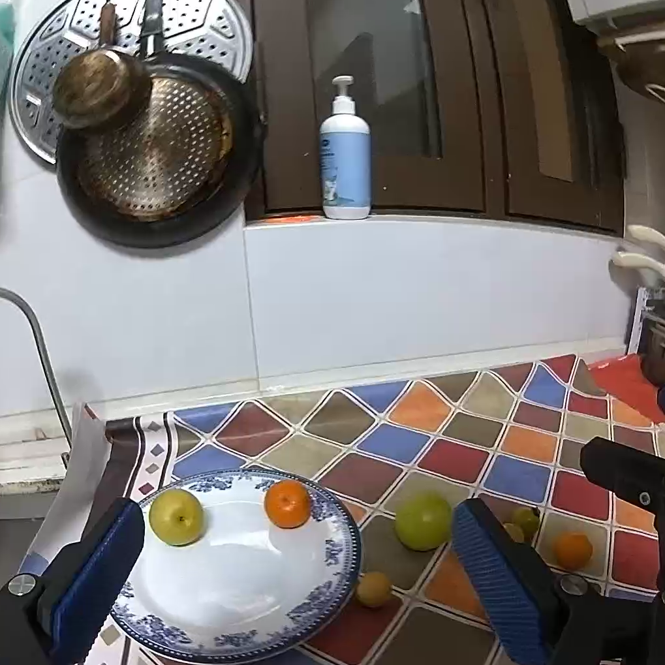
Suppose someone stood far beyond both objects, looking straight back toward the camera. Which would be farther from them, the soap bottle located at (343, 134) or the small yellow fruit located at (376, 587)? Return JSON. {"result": "the small yellow fruit"}
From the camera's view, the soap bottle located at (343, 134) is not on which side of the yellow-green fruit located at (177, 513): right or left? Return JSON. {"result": "left"}
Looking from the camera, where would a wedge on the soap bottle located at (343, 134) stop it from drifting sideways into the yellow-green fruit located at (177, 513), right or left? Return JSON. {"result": "left"}
